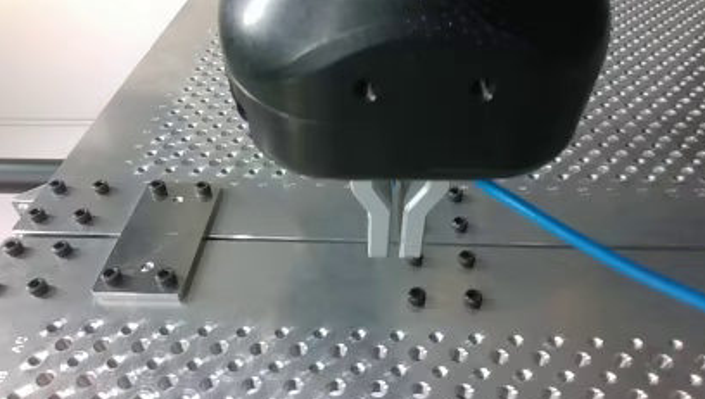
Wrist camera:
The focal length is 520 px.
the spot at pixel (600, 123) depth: 17 in
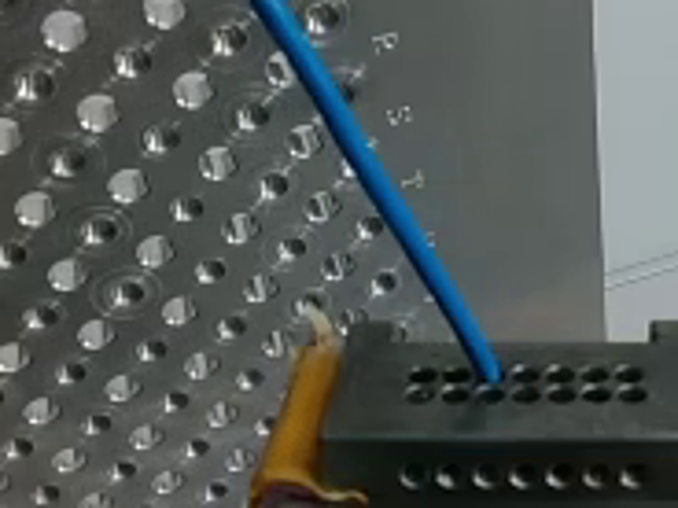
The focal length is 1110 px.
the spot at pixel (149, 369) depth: 12 in
